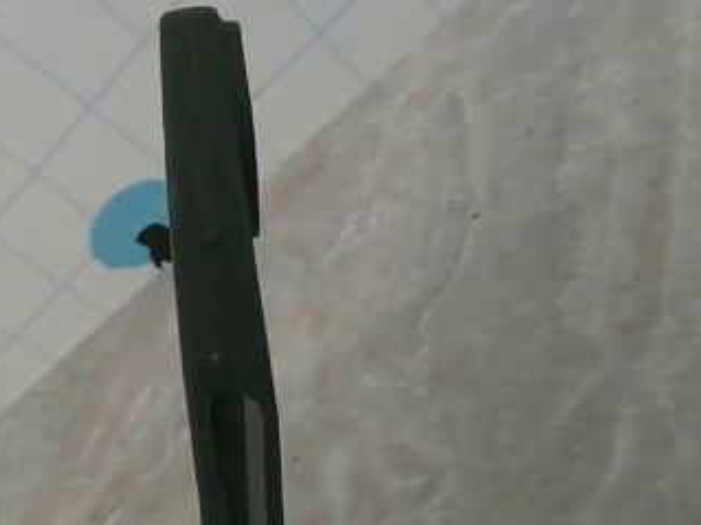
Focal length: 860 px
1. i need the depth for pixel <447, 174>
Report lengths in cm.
42.6
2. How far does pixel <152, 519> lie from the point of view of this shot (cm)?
43.9
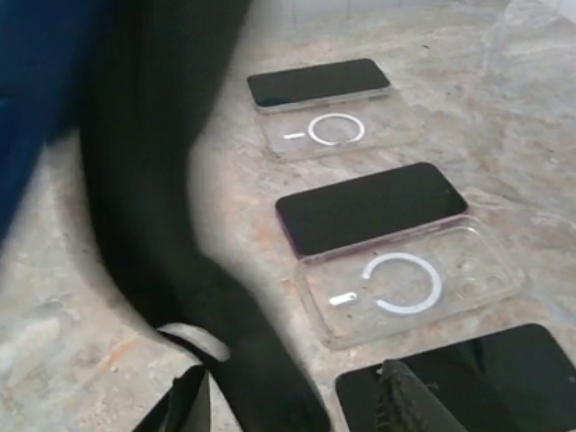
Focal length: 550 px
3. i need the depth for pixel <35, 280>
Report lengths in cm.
39.9
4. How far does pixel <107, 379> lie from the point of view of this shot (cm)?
34.2
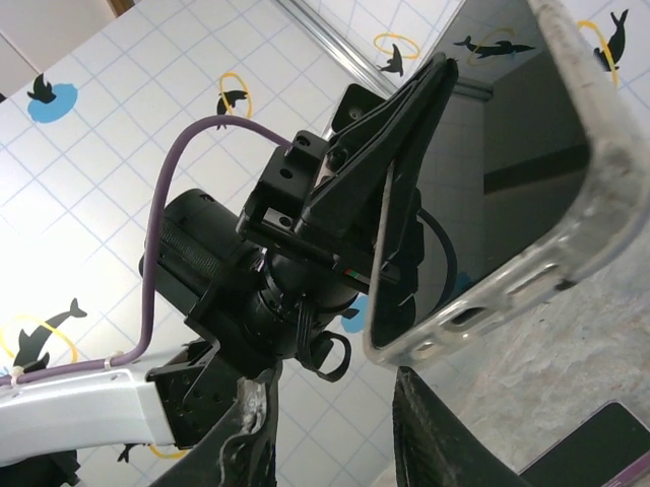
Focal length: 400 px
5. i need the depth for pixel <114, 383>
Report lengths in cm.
26.9
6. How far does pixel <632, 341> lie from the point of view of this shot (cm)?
43.5
